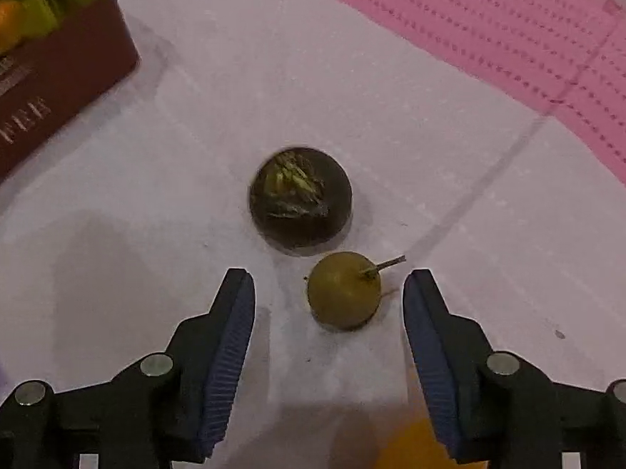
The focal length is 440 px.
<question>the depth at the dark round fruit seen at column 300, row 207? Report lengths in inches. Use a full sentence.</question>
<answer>The dark round fruit seen at column 300, row 207 has a depth from the camera of 5.7 in.</answer>
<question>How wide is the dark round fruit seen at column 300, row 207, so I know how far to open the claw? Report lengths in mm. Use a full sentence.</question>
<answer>The physical width of the dark round fruit seen at column 300, row 207 comes out to 36 mm.</answer>
